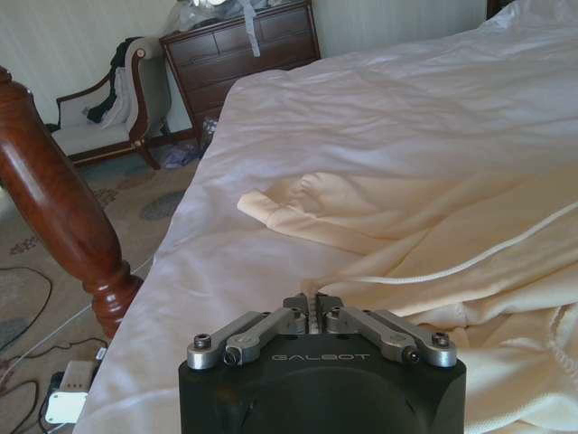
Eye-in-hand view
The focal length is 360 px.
Operator: Which has the lower depth value, point (492, 37) or point (452, 99)?
Robot: point (452, 99)
Operator: Which has the lower depth value, point (213, 313) or point (188, 160)?
Robot: point (213, 313)
Operator: Which has the lower depth value, point (434, 155) or point (508, 116)?
Robot: point (434, 155)
Operator: What depth does the camera see point (360, 32) at? Report lengths in centimeters. Leave out the unit.
Robot: 315.4
Operator: How much distance lies between point (492, 37) and point (508, 116), point to point? Report lengths in centimeters. Leave out the unit.
Robot: 80.1
Operator: Give me the direct distance from point (213, 313) to point (452, 99). Report lengths in centimeters. Leave out the unit.
Robot: 62.1
